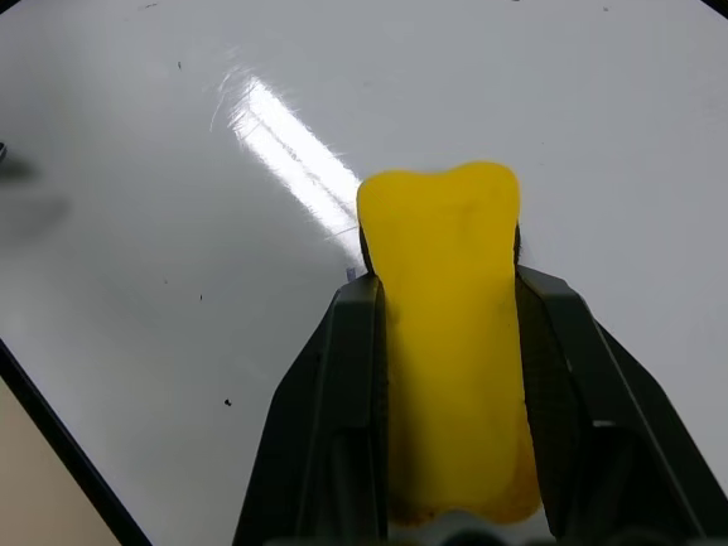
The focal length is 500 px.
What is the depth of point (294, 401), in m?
0.066
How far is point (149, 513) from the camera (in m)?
0.100
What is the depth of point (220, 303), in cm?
11.8
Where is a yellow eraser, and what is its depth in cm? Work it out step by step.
Pixel: (438, 230)
Edges: (436, 173), (459, 509)
Size in the image = sqrt((459 - 436)**2 + (509 - 173)**2) = 337 px
True size ~ 6.4 cm
Distance from the camera = focal length * true size / size in the image = 500 * 6.4 / 337 = 9.5 cm
